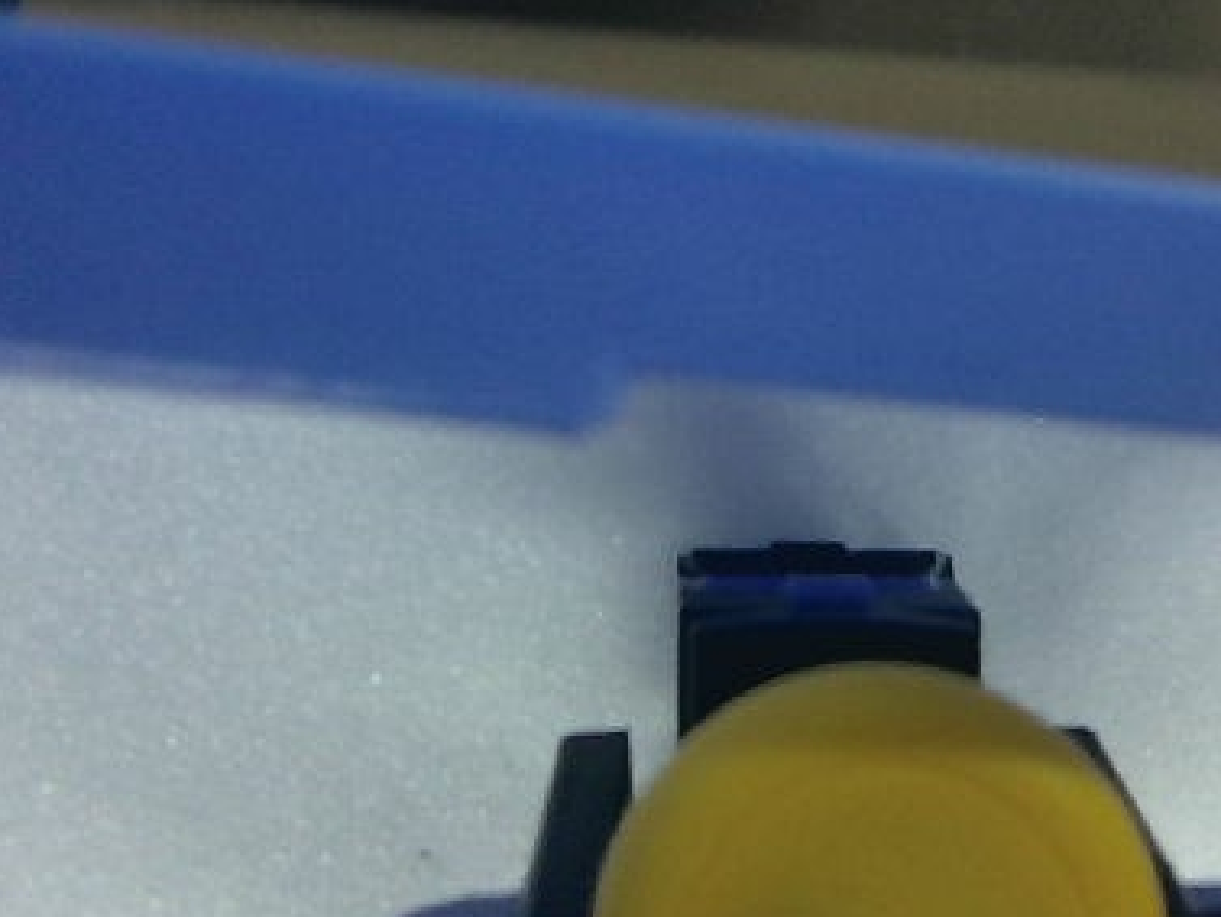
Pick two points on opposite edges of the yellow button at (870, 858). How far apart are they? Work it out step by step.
Actual size ≈ 4.1 cm
Opposite edges: (607, 858), (1151, 858)
Apparent size = 1151 - 607 = 544 px
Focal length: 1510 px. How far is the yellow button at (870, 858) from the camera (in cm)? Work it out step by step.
Distance = focal length * actual size / apparent size = 1510 * 4.1 / 544 = 11.4 cm
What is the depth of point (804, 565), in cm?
17.7
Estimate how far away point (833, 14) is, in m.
0.203
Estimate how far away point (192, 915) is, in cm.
17.4
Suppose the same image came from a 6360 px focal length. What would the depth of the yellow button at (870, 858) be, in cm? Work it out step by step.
Distance = focal length * actual size / apparent size = 6360 * 4.1 / 544 = 47.9 cm
